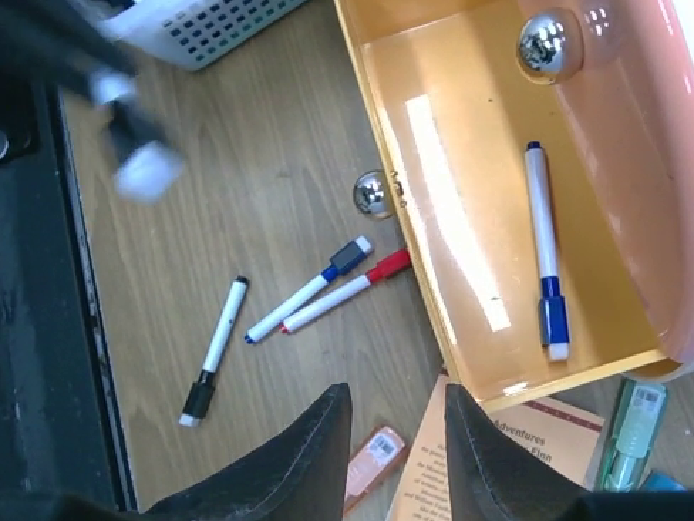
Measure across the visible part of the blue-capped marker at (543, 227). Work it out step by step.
Physical span ~ 11.2 cm
Endpoints: (535, 141), (557, 360)
Apparent span = sqrt((557 - 535)**2 + (360 - 141)**2) = 220 px
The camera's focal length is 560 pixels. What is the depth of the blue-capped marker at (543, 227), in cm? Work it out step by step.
Distance = focal length * physical span / apparent span = 560 * 11.2 / 220 = 28.5 cm
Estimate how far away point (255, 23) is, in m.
0.415
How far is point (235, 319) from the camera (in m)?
0.403
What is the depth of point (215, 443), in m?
0.394
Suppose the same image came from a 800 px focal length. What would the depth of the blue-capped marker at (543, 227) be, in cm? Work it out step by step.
Distance = focal length * physical span / apparent span = 800 * 11.2 / 220 = 40.7 cm
